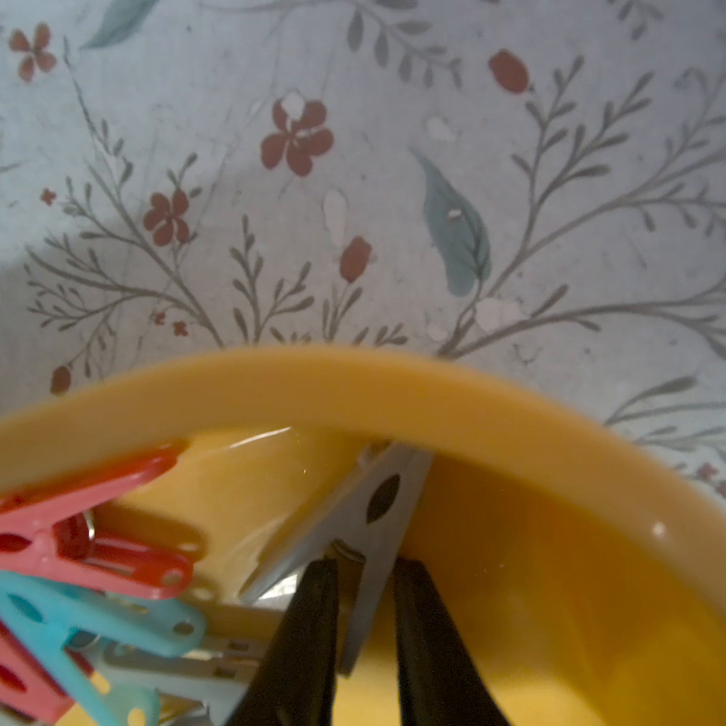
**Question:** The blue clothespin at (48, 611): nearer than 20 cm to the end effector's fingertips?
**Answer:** Yes.

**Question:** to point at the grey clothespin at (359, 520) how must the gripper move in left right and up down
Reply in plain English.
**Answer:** Approximately 0.2 cm to the left and 1.5 cm up.

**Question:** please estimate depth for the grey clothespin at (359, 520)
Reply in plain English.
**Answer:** About 9.2 cm.

